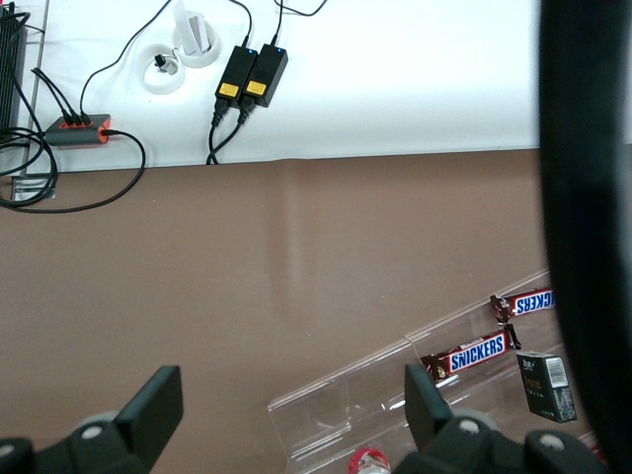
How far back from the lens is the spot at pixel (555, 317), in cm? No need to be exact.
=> 56 cm from the camera.
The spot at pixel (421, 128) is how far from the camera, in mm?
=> Somewhere near 689 mm.
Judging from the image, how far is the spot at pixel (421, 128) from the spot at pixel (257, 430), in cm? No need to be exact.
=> 55 cm or so.
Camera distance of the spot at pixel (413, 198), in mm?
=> Its depth is about 649 mm.
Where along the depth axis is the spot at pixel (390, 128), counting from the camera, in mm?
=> The spot at pixel (390, 128) sits about 688 mm away.
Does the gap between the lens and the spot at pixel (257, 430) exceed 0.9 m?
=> No
